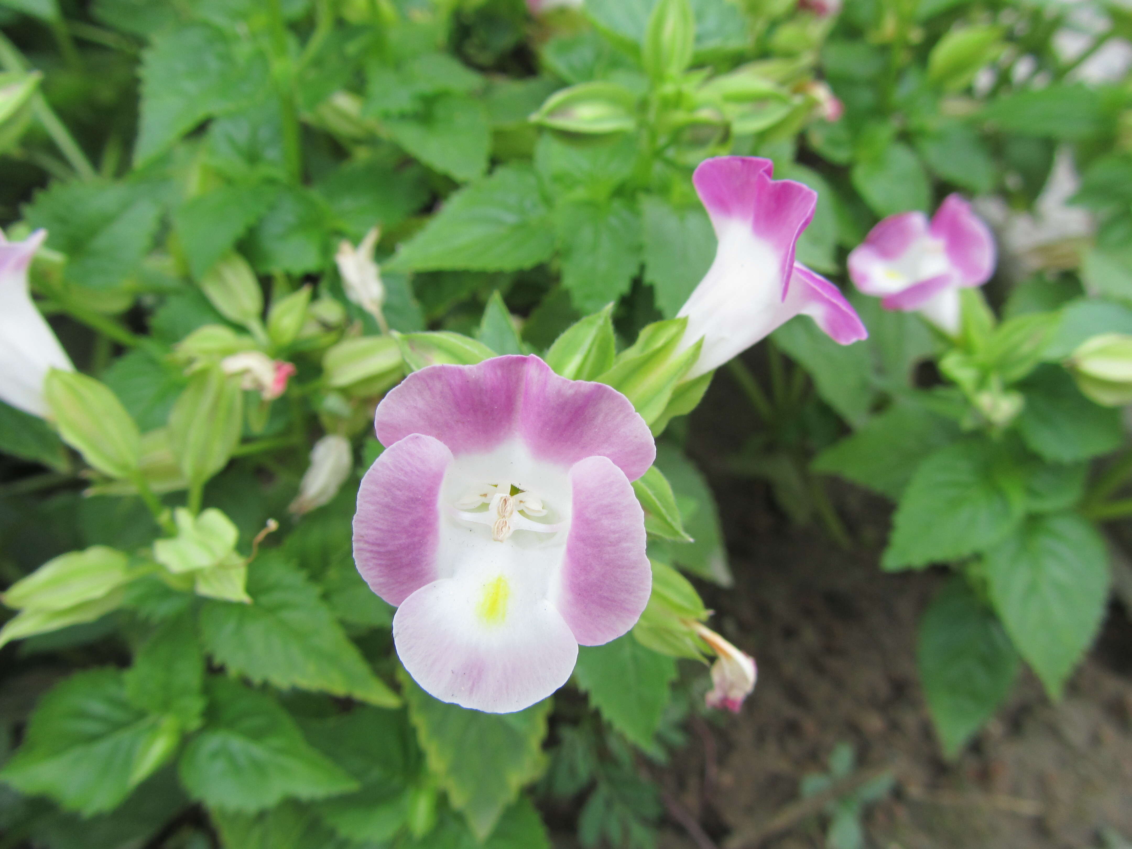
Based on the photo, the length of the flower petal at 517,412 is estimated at 2.3 cm.
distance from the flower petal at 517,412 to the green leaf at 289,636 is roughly 5.0 cm
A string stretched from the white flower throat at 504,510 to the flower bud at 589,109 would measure 6.2 cm.
